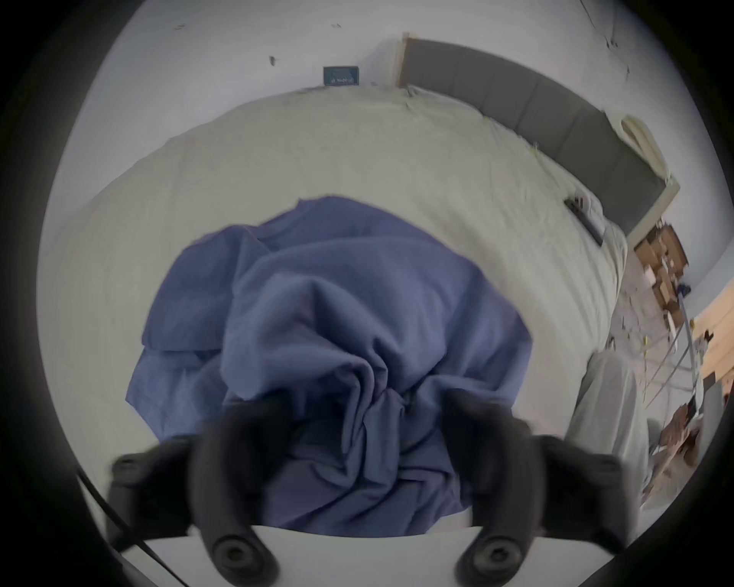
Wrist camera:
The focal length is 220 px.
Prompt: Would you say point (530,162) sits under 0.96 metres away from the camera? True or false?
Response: True

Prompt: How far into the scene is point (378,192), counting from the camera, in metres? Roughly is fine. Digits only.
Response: 0.26

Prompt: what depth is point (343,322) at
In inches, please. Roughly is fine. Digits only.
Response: 5

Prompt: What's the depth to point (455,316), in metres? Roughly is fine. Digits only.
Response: 0.17

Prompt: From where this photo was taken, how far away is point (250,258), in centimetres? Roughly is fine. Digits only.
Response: 18

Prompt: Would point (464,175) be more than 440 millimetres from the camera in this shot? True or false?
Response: False

